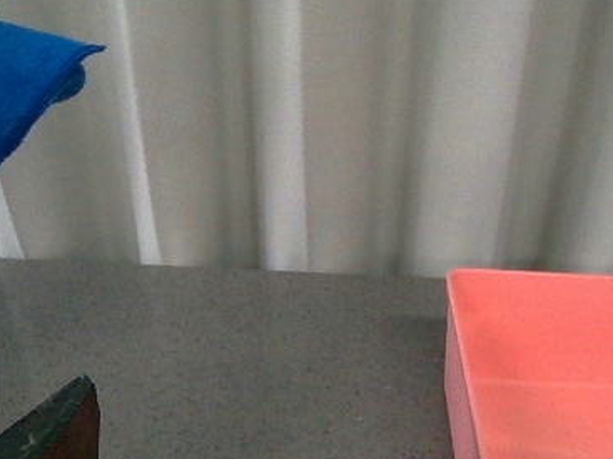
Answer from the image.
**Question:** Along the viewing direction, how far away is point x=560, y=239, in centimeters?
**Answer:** 71.7 centimeters

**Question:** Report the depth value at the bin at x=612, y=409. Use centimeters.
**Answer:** 51.3 centimeters

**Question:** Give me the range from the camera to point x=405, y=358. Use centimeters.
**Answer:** 57.8 centimeters

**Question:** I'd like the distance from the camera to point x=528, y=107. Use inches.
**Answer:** 24.7 inches

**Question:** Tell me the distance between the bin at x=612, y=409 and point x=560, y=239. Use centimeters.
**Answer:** 24.5 centimeters

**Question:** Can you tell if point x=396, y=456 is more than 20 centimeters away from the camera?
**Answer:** Yes

